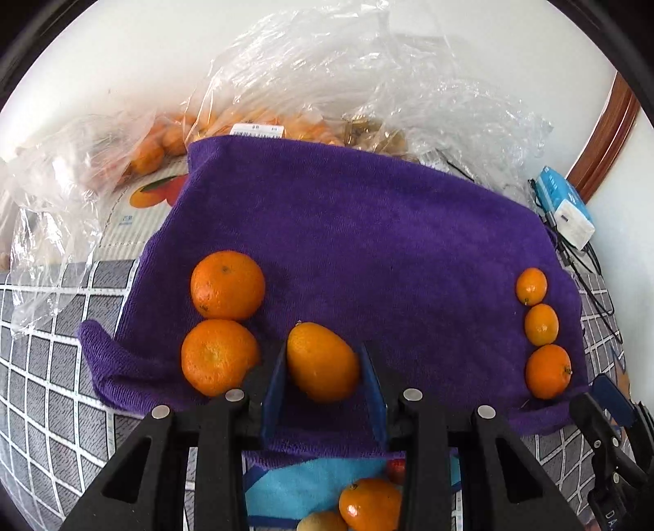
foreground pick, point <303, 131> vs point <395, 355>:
point <395, 355>
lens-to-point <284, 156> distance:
18.2 cm
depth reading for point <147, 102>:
20.7 cm
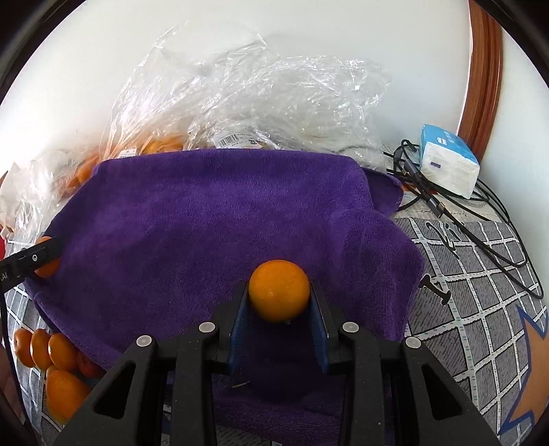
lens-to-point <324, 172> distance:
18.7 cm
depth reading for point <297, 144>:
22.7 cm
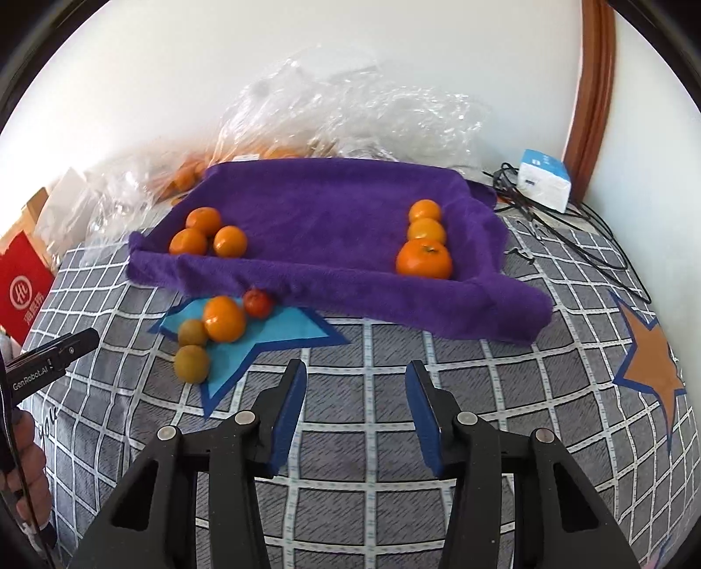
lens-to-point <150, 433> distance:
12.8 cm
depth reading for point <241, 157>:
35.4 cm
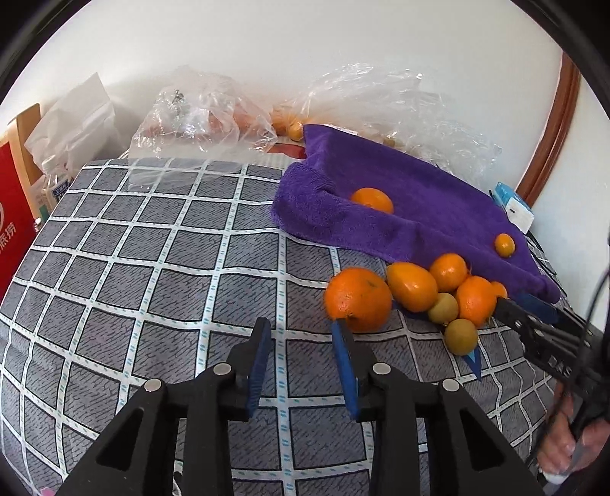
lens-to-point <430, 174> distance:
31.2 cm
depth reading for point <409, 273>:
15.0 cm
